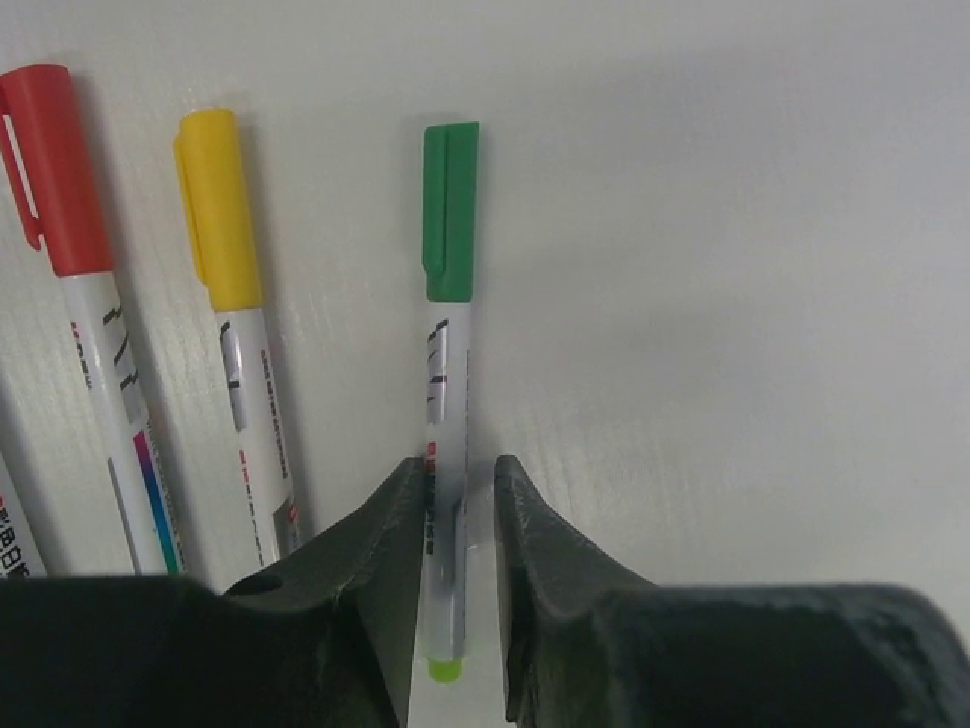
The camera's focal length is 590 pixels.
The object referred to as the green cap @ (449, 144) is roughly 39 millimeters long.
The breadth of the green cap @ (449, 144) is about 12 millimeters.
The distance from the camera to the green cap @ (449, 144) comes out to 130 millimeters.
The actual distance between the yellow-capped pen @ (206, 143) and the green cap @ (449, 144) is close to 51 millimeters.
